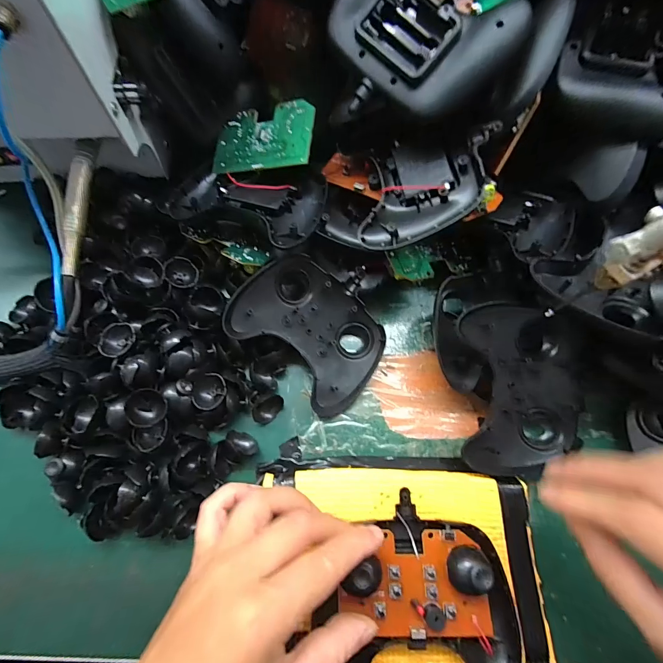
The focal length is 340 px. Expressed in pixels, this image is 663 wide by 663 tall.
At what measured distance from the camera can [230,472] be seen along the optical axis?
0.838ft

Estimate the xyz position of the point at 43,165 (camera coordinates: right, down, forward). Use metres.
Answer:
(-0.249, -0.143, 0.287)

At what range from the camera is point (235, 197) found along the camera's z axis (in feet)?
0.947

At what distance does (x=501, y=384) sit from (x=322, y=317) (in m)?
0.149

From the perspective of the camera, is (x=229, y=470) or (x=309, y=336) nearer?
(x=229, y=470)

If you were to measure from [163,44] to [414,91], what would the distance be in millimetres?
189

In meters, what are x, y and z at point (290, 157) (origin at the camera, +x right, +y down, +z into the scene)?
(-0.034, -0.139, 0.276)

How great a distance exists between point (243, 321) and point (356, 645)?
8.19 inches

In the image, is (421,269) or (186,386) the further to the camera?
(421,269)

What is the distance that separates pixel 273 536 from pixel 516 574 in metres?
0.179

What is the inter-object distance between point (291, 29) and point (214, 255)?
197mm

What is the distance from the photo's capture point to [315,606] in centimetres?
15.0

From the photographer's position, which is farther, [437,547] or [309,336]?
[309,336]

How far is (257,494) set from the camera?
0.185 m

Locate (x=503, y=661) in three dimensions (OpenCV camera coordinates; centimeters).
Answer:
(10.2, 19.7, 20.6)

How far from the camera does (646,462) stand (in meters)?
0.182

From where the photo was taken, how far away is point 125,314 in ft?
0.909

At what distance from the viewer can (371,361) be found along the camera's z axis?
28.8 centimetres

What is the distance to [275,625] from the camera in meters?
0.138

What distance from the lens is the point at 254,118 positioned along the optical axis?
0.294m

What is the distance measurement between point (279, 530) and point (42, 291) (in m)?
0.246
